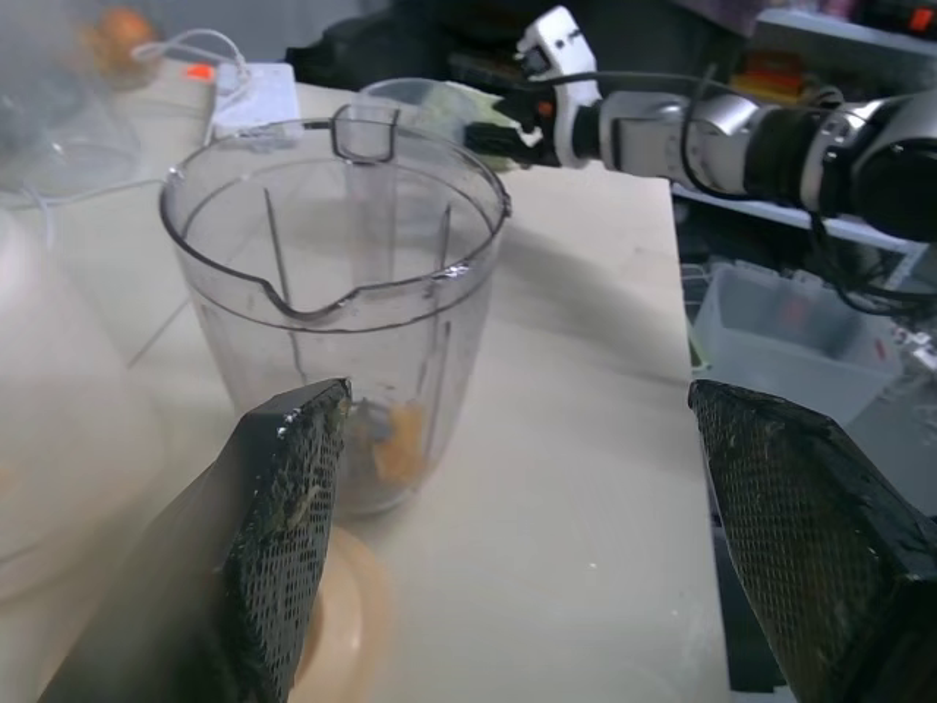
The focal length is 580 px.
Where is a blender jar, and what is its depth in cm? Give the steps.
Pixel: (287, 259)
Opposite edges: (303, 122), (431, 470)
Size in pixels = √((431 - 303)² + (470 - 122)²) = 371 px
Actual size ≈ 18.0 cm
Distance = focal length × actual size / size in pixels = 580 × 18.0 / 371 = 28.1 cm
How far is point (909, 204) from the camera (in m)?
0.295
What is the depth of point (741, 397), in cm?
8.7
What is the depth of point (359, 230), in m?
0.293
